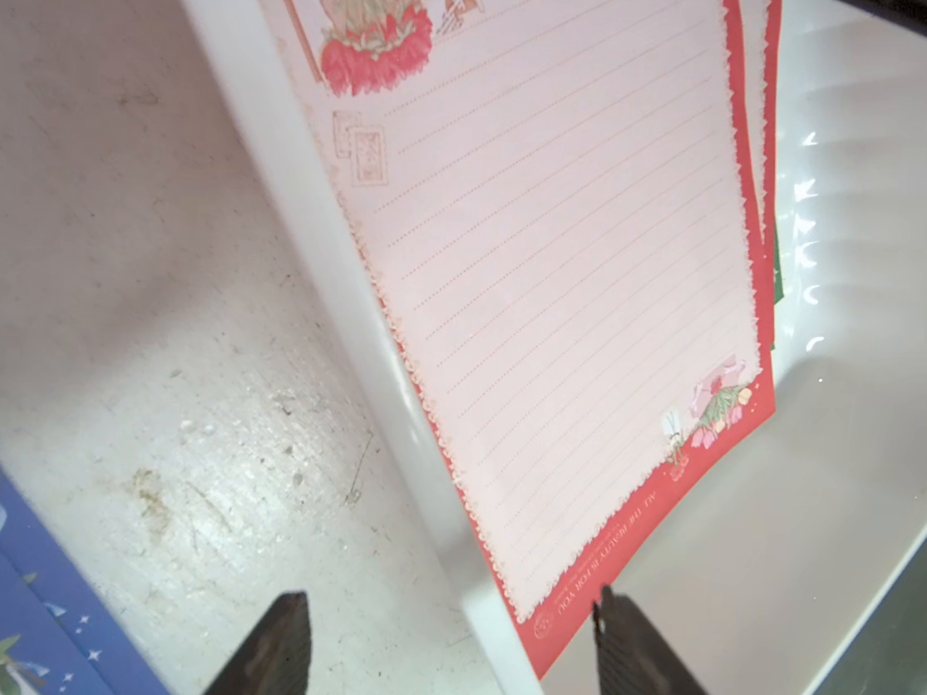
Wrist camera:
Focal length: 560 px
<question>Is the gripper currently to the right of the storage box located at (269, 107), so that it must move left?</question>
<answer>yes</answer>
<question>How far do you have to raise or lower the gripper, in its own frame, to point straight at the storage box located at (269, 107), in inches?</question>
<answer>up: 3.1 inches</answer>
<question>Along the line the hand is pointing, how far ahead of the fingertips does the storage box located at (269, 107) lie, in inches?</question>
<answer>0.3 inches</answer>
